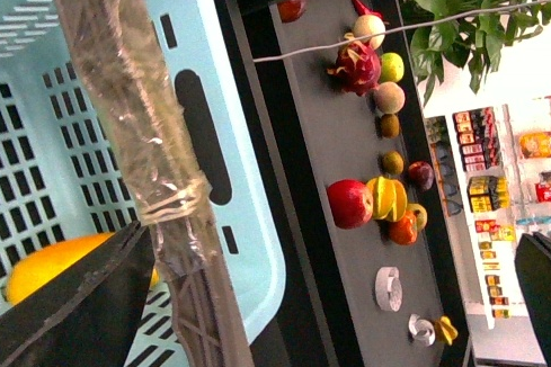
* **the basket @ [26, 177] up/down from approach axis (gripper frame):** Down 13.9 cm.
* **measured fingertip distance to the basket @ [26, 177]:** 36.8 cm.
